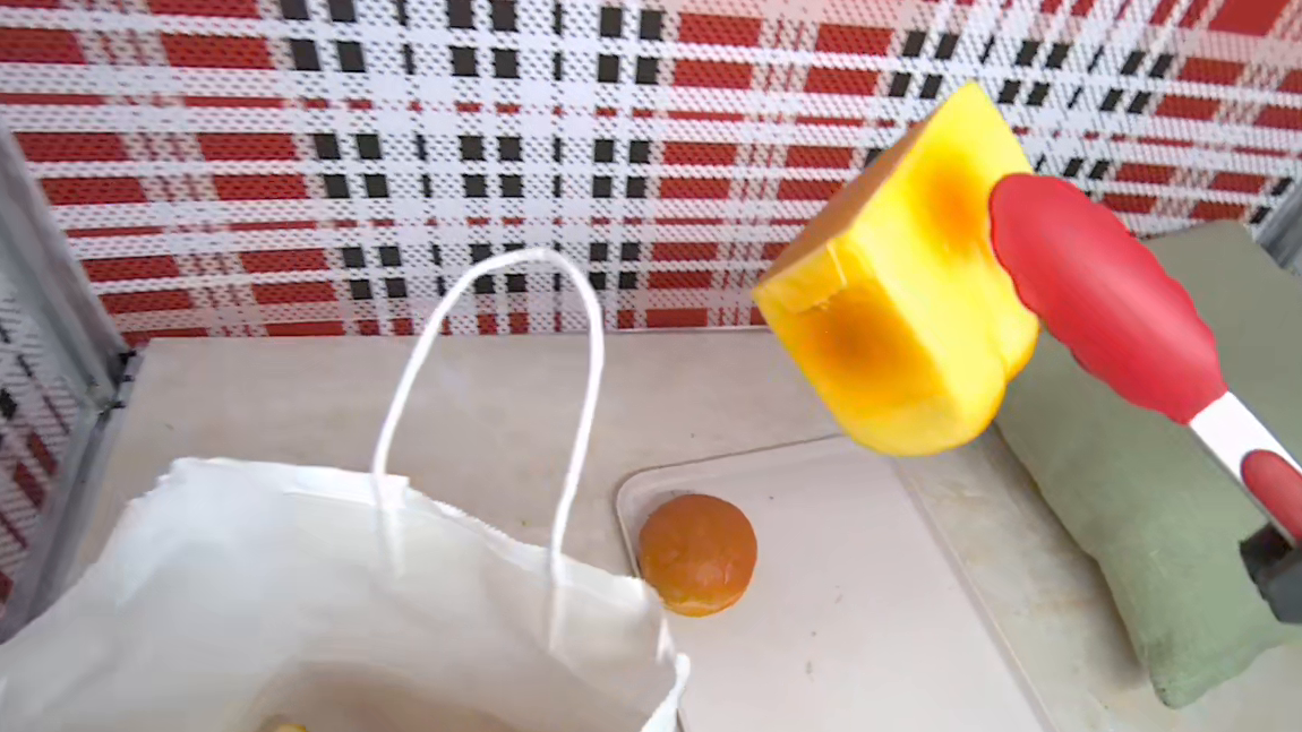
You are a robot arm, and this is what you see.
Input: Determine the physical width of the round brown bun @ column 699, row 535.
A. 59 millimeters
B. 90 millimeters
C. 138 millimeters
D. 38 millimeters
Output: B
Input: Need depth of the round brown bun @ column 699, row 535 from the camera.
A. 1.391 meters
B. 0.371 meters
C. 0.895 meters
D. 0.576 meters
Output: D
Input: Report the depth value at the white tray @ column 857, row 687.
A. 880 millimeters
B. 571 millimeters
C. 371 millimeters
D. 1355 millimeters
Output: B
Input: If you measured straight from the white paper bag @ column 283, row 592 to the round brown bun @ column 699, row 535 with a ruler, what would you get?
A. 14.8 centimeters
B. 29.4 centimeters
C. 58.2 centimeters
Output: B
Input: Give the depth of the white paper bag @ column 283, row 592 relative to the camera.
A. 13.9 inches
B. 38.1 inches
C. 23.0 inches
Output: A
